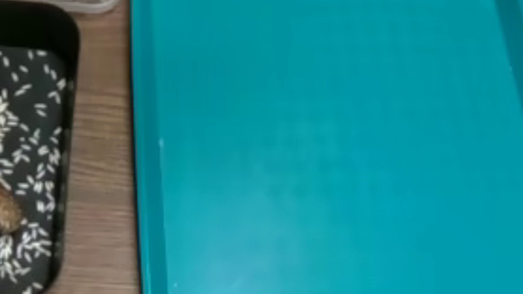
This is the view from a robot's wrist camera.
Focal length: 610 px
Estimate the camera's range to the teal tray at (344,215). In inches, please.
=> around 16.1 in
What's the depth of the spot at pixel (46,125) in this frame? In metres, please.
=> around 0.380 m
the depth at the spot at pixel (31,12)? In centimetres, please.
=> around 37.2 cm
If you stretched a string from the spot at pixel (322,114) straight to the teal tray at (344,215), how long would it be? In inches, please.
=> around 2.9 in
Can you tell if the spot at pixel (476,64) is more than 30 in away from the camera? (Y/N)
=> N
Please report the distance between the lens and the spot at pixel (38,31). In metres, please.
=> around 0.387 m
